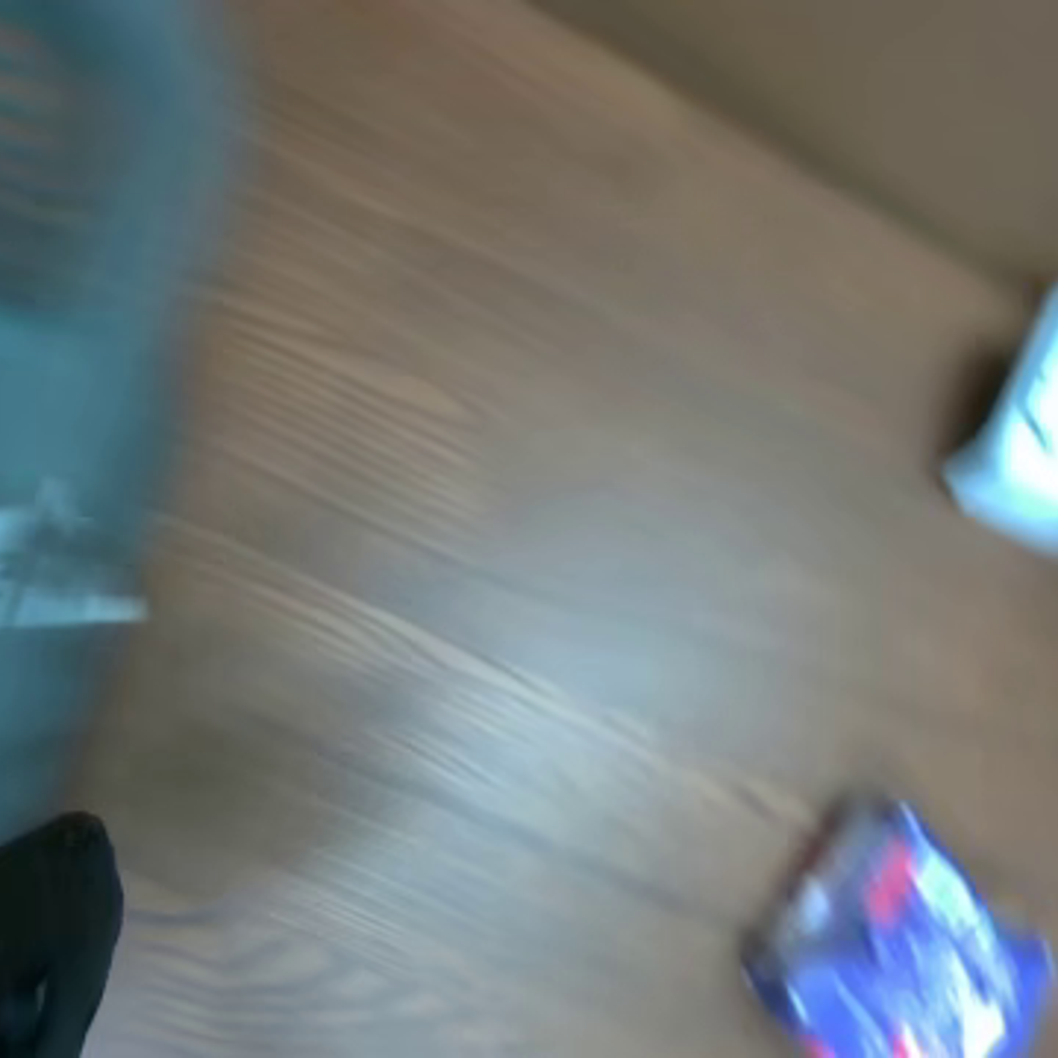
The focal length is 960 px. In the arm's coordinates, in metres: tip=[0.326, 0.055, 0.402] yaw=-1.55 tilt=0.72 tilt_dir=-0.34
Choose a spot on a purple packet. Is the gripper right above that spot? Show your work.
Purple packet: pixel (897, 974)
Going straight down, the gripper lands at: (360, 761)
Error right in the image ~ 0.263 m
Error up in the image ~ -0.103 m
Image right, in the arm's axes = (cos(yaw), sin(yaw)) = (cos(-1.55), sin(-1.55)) = (0.021, -1.000)
Image up, in the arm's axes = (-sin(yaw), cos(yaw)) = (1.000, 0.021)
Move = error right * image right + error up * image up = 0.263 * (0.021, -1.000) + (-0.103) * (1.000, 0.021) = (-0.097, -0.265) m
New position = tip + move = (0.326, 0.055) + (-0.097, -0.265) = (0.229, -0.210) m
Length of the move = sqrt((-0.097)**2 + (-0.265)**2) = 0.282 m
Lined up (within 0.02 m)? 0.282 >= 0.02, so no
